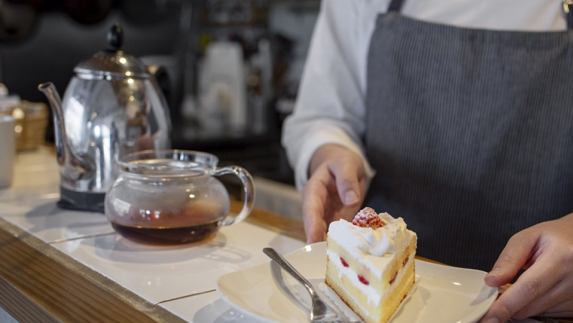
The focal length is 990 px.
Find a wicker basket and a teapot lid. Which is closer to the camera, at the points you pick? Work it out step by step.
Wicker basket: pixel (30, 125), depth ≈ 147.1 cm
Teapot lid: pixel (112, 62), depth ≈ 113.9 cm
Depths: 113.9 < 147.1
Closer to the camera: teapot lid
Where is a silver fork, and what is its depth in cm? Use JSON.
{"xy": [317, 304], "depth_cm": 83.4}
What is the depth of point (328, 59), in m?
1.32
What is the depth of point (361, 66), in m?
1.33
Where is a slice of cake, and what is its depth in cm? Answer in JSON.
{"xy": [371, 264], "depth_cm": 82.4}
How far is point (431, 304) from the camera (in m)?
0.86
